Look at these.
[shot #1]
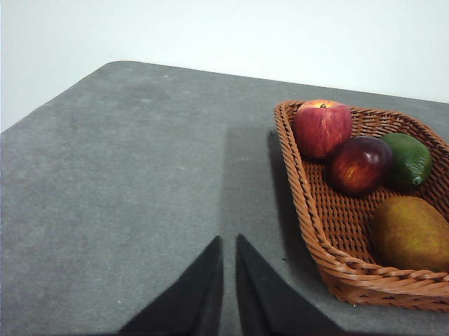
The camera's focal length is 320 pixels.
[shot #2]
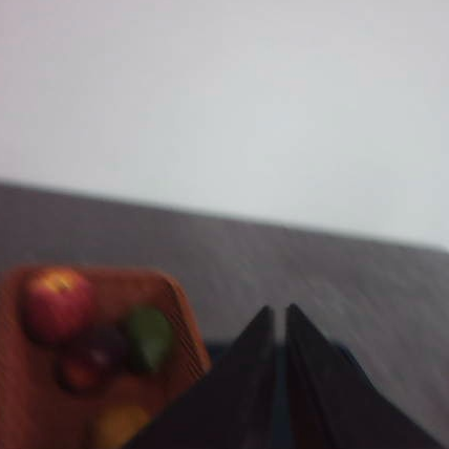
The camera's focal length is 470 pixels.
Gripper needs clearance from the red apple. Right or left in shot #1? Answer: Left.
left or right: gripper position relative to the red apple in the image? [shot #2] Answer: Right.
